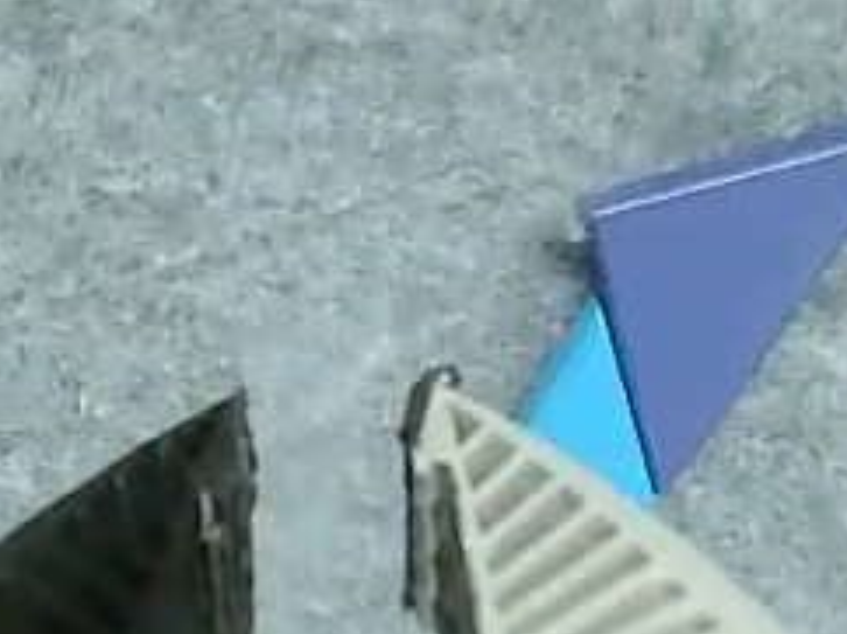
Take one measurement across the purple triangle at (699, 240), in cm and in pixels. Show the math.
True size ≈ 3.0 cm
Edges: (620, 184), (794, 308)
Apparent size = √((794 − 620)² + (308 − 184)²) = 214 px
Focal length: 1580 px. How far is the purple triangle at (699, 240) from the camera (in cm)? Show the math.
Distance from the camera = focal length × true size ÷ apparent size = 1580 × 3.0 ÷ 214 = 22.1 cm
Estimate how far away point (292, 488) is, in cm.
24.3
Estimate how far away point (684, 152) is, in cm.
22.5
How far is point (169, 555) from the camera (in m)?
0.115
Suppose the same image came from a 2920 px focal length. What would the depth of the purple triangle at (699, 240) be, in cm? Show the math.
Distance from the camera = focal length × true size ÷ apparent size = 2920 × 3.0 ÷ 214 = 40.9 cm
